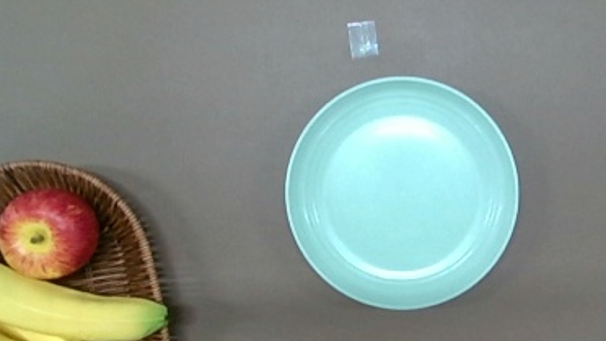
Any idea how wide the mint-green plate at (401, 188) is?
19.7cm
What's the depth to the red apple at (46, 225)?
49.0cm
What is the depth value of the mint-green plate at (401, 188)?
55.4cm
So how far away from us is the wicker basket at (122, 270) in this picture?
54.8cm
